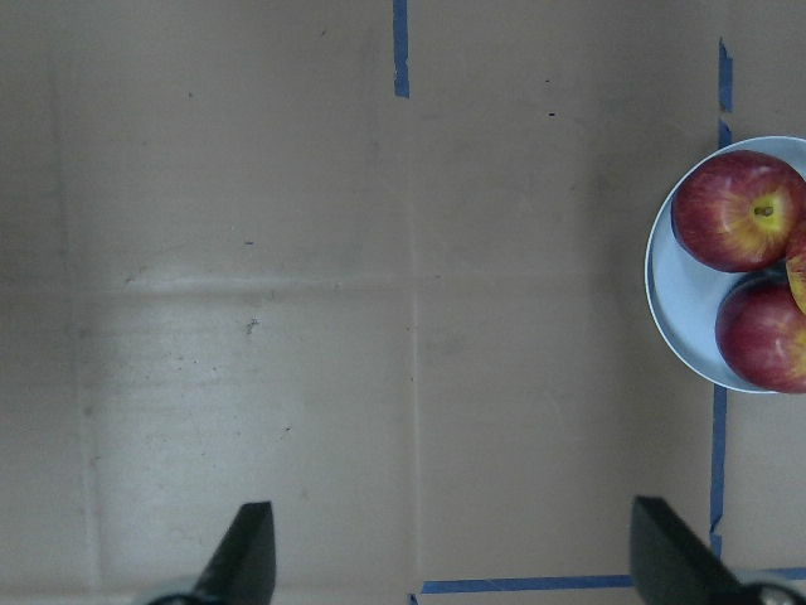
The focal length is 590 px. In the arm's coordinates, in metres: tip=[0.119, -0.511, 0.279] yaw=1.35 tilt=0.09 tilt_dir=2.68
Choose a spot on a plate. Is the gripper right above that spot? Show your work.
Plate: pixel (680, 314)
Spot straight below the gripper: (417, 375)
Gap right in the picture ≈ 0.190 m
Gap up in the picture ≈ 0.042 m
Picture right, in the arm's axes = (cos(yaw), sin(yaw)) = (cos(1.35), sin(1.35)) = (0.219, 0.976)
Picture up, in the arm's axes = (-sin(yaw), cos(yaw)) = (-0.976, 0.219)
Move = gap right * picture right + gap up * picture up = 0.190 * (0.219, 0.976) + 0.042 * (-0.976, 0.219) = (0.001, 0.195) m
Goal = tip + move = (0.119, -0.511) + (0.001, 0.195) = (0.120, -0.316) m
Length of the move = sqrt(0.001^2 + 0.195^2) = 0.195 m
Lined up (within 0.02 m)? 0.195 >= 0.02, so no
